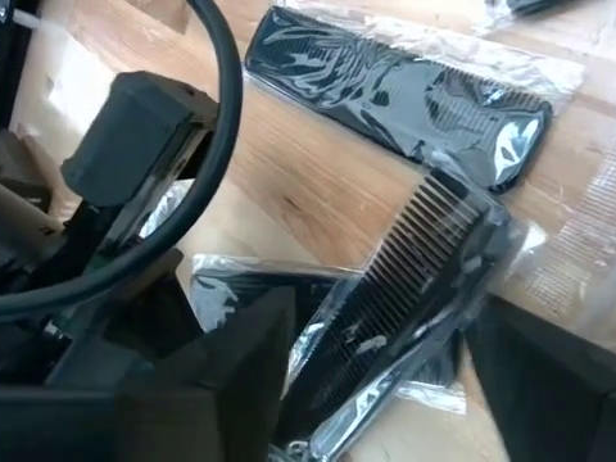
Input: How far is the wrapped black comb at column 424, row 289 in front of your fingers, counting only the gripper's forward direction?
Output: 0.6 cm
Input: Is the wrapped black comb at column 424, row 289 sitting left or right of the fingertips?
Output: Right
